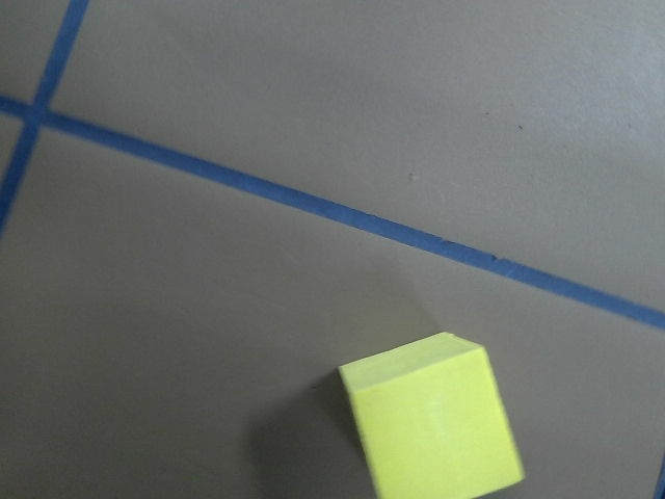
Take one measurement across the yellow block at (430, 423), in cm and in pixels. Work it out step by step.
Actual size ~ 6.3 cm
Edges: (363, 445), (500, 401)
Size in the image = sqrt((500 - 363)**2 + (445 - 401)**2) = 144 px
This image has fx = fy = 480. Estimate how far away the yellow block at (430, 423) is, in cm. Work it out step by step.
Distance from the camera = focal length * actual size / size in the image = 480 * 6.3 / 144 = 21.0 cm
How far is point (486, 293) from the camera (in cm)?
27.5
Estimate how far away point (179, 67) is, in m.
0.268
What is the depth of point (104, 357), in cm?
25.7
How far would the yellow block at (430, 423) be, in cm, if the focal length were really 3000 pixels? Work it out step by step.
Distance from the camera = focal length * actual size / size in the image = 3000 * 6.3 / 144 = 131.2 cm
